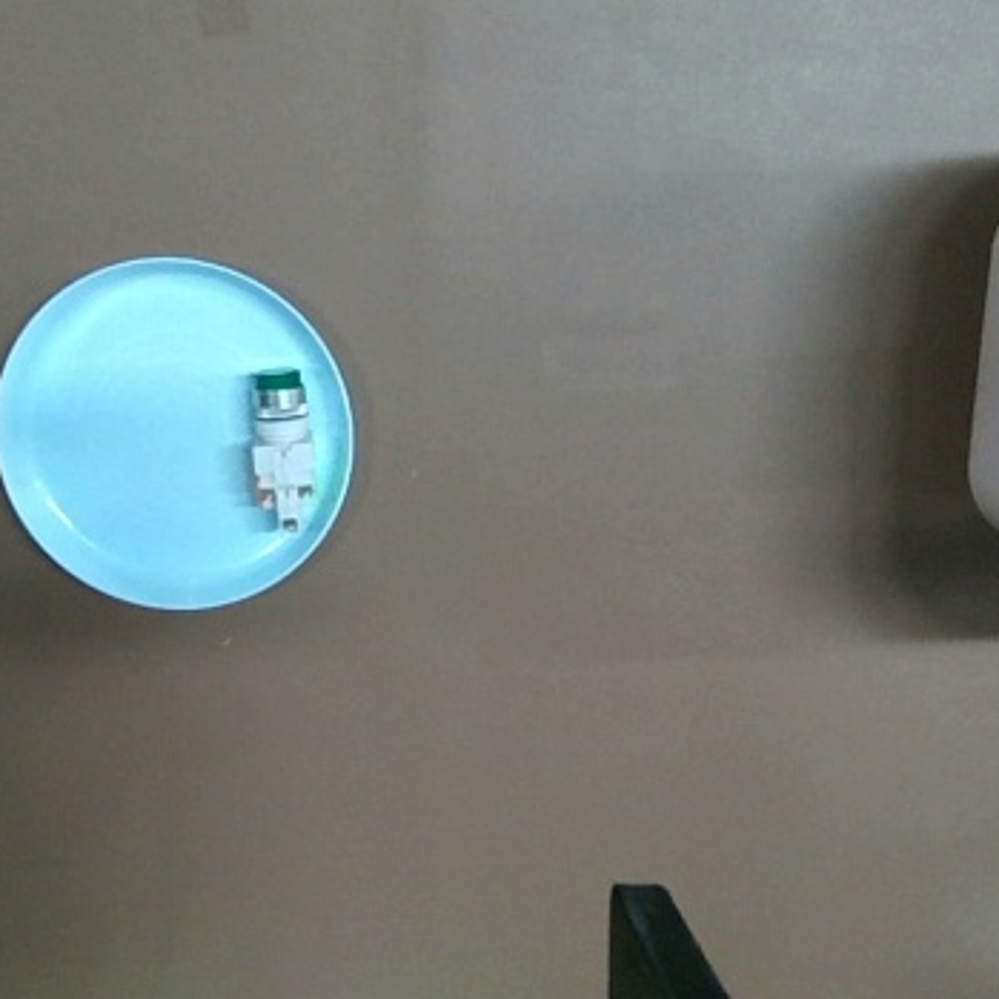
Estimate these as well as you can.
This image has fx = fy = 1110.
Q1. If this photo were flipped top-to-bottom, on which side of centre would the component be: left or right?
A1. left

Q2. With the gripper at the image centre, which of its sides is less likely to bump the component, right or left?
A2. right

